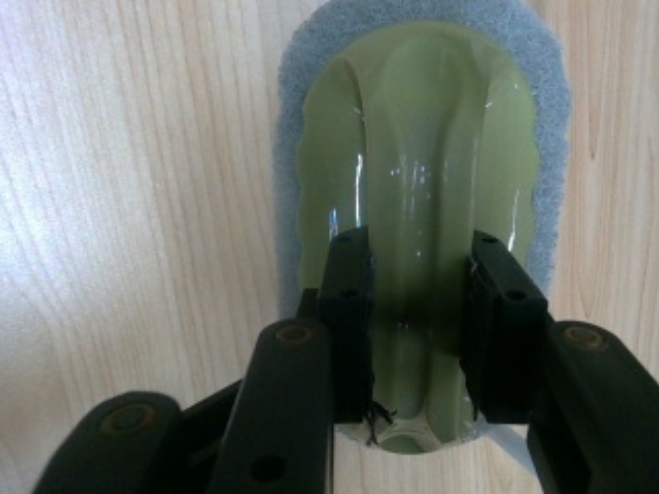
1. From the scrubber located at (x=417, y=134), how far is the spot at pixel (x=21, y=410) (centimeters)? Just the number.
18.0
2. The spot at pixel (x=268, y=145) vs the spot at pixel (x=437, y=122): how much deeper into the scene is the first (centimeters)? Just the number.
9.9
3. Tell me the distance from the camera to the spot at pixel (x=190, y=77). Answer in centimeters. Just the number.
17.2
